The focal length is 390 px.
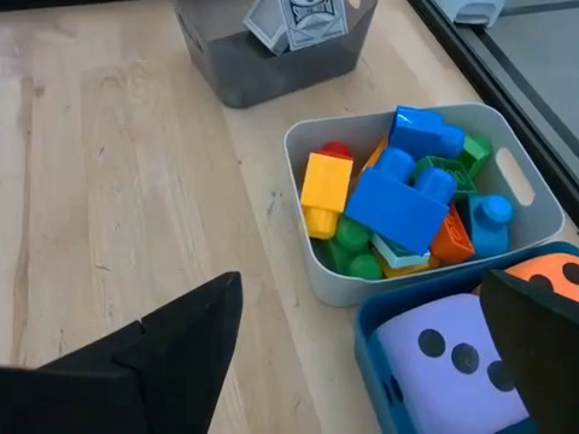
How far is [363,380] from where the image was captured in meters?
0.286

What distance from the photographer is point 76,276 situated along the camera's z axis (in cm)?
32.9

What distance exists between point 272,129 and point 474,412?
12.45 inches

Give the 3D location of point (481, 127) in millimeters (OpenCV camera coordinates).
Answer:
(172, -80, 335)

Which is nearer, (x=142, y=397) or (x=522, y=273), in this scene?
(x=142, y=397)

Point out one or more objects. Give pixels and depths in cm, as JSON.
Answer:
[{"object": "white bin", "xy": [538, 198], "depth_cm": 29.5}, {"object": "purple white-dotted die", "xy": [454, 361], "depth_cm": 21.7}, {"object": "orange black-dotted die", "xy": [568, 283], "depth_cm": 24.2}]

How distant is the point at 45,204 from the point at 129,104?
0.448ft

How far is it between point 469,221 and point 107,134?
1.168 feet

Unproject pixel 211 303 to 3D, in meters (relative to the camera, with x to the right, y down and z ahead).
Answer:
(-0.017, 0.019, 0.086)

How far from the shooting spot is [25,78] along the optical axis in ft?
1.471

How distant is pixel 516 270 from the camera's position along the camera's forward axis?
25.2 centimetres

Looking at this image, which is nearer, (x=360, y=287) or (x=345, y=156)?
(x=360, y=287)

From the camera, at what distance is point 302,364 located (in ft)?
0.963

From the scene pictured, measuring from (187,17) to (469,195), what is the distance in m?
0.332

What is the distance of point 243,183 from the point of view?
1.246 ft

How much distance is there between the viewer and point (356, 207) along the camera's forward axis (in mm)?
270

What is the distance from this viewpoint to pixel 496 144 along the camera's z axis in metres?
0.328

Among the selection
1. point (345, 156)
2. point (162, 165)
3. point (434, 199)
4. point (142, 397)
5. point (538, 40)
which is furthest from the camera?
point (538, 40)
